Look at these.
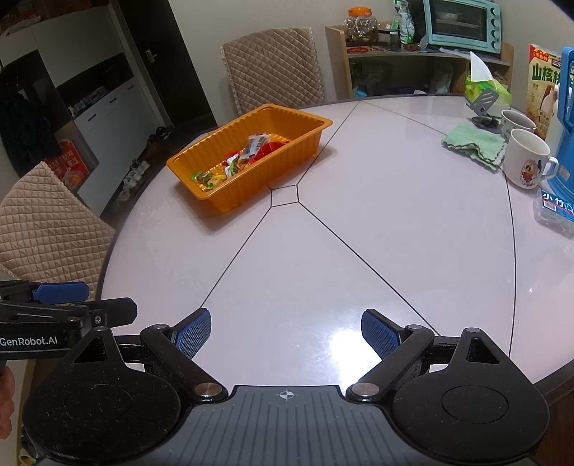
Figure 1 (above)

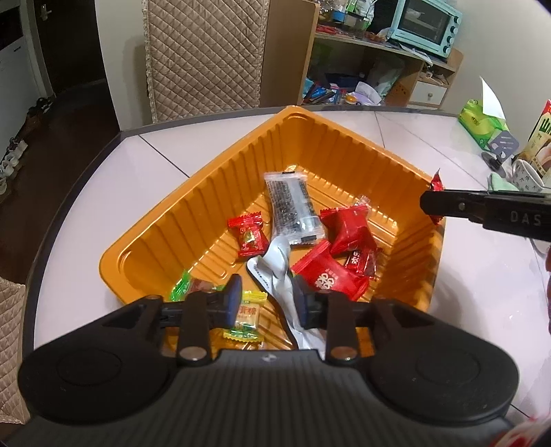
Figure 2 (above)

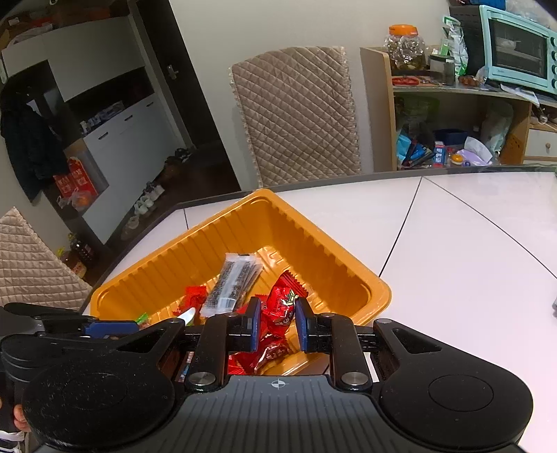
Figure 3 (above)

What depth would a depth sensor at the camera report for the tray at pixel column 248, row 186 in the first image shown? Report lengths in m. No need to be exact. Approximately 0.43 m.
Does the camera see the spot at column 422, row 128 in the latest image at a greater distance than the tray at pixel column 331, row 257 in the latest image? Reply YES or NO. YES
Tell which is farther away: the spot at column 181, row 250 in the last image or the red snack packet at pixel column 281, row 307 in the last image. The spot at column 181, row 250 in the last image, by depth.
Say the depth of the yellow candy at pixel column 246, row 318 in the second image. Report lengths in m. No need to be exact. Roughly 0.19 m from the viewpoint.
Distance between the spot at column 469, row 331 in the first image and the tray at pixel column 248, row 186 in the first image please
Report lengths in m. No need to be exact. It comes to 0.40 m.
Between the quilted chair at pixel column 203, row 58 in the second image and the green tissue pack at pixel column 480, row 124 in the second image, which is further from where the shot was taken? The quilted chair is deeper.
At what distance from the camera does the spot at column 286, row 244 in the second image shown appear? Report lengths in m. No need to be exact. The camera is 0.22 m from the spot at column 286, row 244 in the second image shown.
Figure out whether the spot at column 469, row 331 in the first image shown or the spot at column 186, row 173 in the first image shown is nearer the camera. I'd say the spot at column 469, row 331 in the first image shown.
